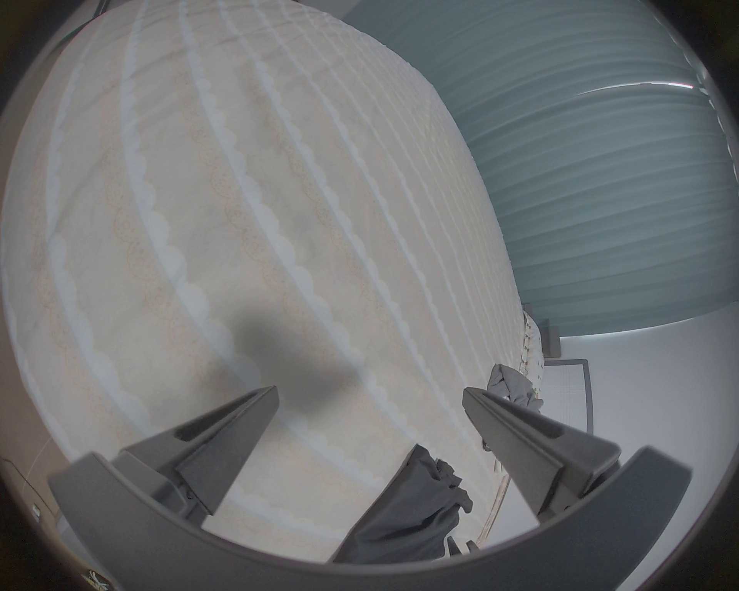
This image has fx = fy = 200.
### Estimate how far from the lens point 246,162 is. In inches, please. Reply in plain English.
The depth is 5.2 in.

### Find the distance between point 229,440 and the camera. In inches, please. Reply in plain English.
Roughly 2.0 in.

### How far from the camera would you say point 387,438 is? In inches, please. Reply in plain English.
Looks like 7.8 in.

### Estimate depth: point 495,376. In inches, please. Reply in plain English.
About 18.4 in.

